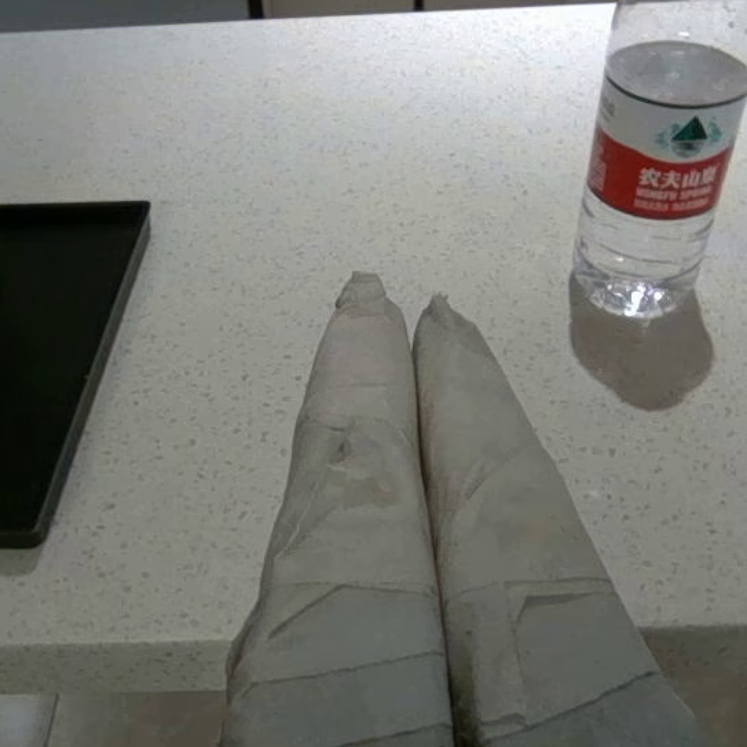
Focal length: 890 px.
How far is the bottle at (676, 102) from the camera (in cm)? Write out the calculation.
Real span: about 5.8 cm
Endpoints: (604, 82), (739, 121)
Span in the image = sqrt((739 - 604)^2 + (121 - 82)^2) = 141 px
Depth = focal length * real span / span in the image = 890 * 5.8 / 141 = 36.6 cm
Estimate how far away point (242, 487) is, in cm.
37.7
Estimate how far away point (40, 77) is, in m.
0.665
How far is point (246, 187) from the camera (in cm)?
54.1
